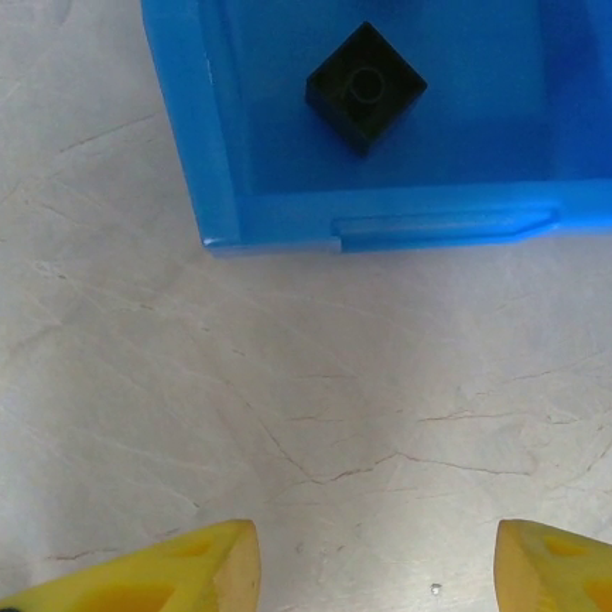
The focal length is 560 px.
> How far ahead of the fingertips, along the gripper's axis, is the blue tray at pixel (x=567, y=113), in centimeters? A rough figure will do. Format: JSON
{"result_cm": 18}
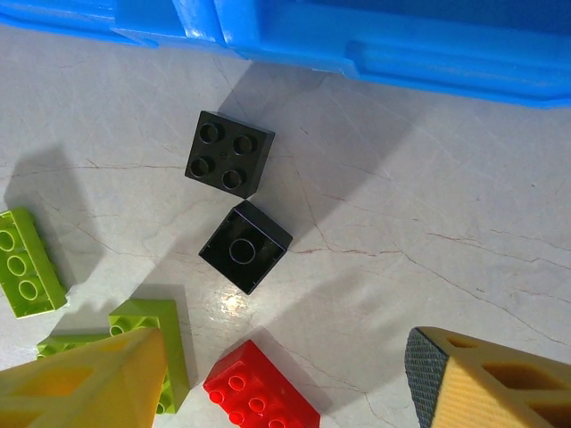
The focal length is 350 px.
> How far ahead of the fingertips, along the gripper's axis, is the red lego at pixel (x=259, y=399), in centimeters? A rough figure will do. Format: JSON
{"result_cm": 5}
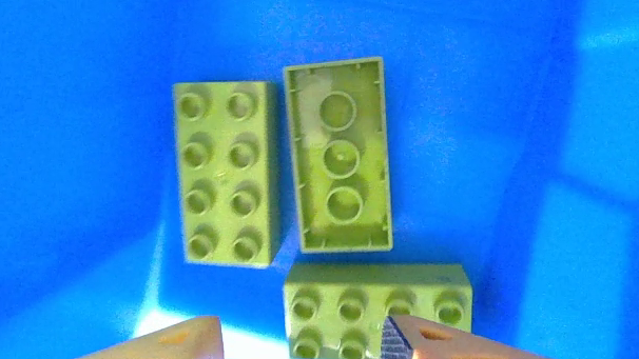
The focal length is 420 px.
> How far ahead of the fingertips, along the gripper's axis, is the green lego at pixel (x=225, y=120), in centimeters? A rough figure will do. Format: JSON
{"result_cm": 6}
